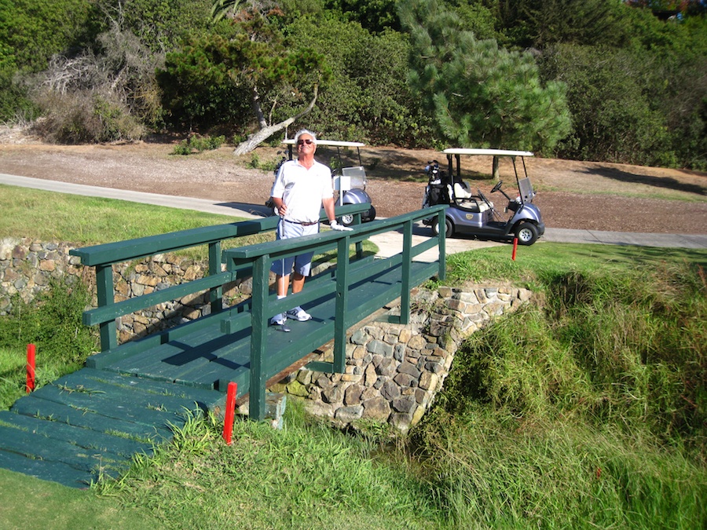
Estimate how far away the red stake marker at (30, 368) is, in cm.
496.9
